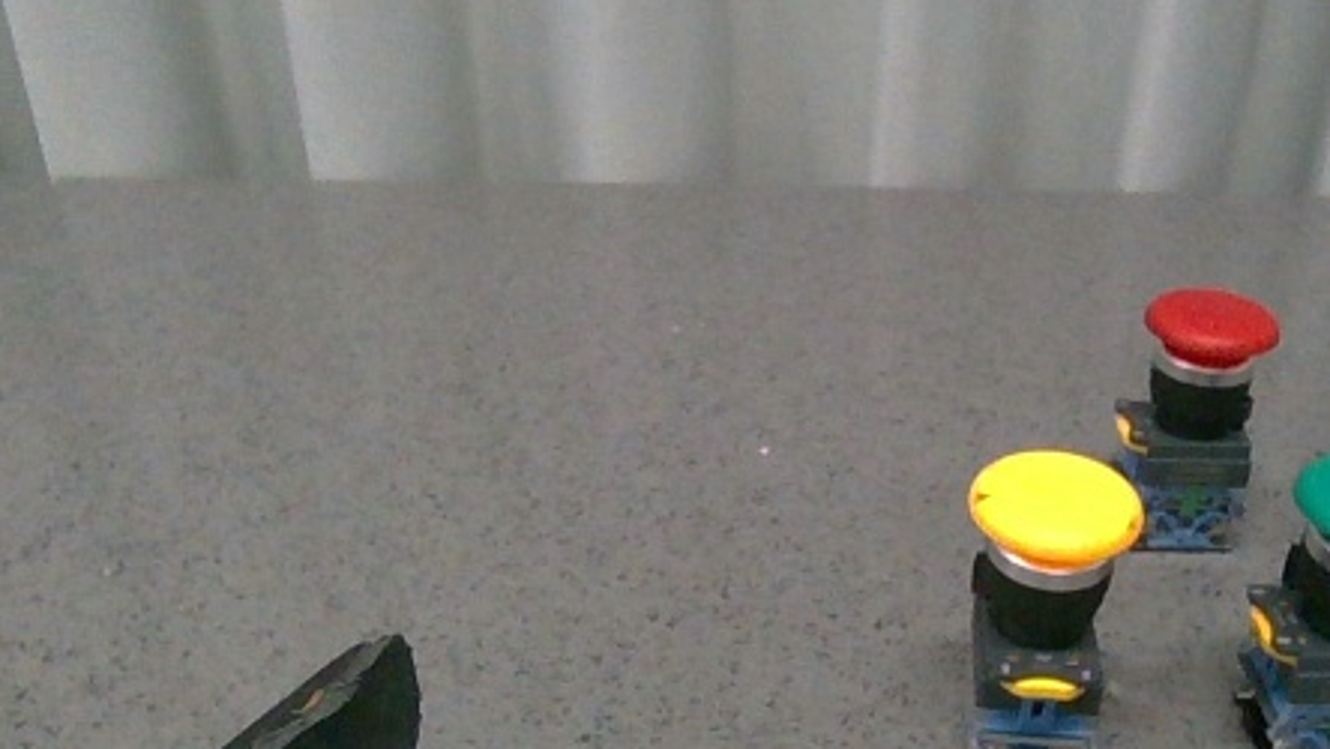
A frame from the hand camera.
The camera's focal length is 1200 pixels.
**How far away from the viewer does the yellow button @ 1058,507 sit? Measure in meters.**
0.267

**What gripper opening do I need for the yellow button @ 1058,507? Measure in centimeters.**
3.8

